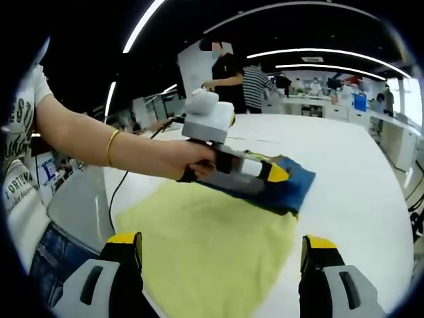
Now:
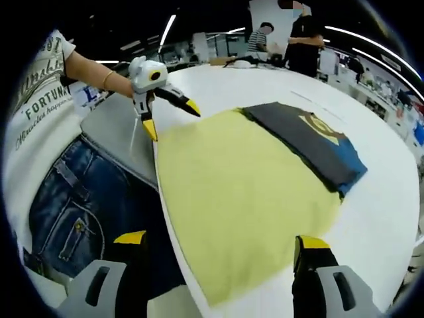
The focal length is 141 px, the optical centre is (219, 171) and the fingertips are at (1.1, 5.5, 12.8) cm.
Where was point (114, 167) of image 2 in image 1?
[84, 252]
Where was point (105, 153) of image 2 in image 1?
[73, 239]
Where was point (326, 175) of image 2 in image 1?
[273, 203]
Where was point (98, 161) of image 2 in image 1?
[69, 247]
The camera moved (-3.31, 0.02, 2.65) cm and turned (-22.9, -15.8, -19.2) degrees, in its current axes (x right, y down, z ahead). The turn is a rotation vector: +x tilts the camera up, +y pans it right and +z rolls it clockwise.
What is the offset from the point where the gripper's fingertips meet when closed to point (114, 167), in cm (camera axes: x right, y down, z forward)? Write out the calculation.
Match in image 1: (84, 252)
Lens distortion: too large to triangulate
Depth ≈ 17.3 cm
Right of the camera ≈ -16.1 cm
Down from the camera ≈ -0.5 cm
From the fingertips = (right, down, depth) − fingertips = (-16.1, -0.5, 17.3) − (1.1, 5.5, 12.8) = (-17.2, -6.0, 4.5) cm
Between the fingers? no
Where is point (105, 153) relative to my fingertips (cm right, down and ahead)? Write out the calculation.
Match in image 1: (73, 239)
Lens distortion: too large to triangulate
Depth ≈ 16.2 cm
Right of the camera ≈ -17.3 cm
Down from the camera ≈ -2.7 cm
From the fingertips = (right, down, depth) − fingertips = (-17.3, -2.7, 16.2) − (1.1, 5.5, 12.8) = (-18.4, -8.2, 3.4) cm
Between the fingers? no
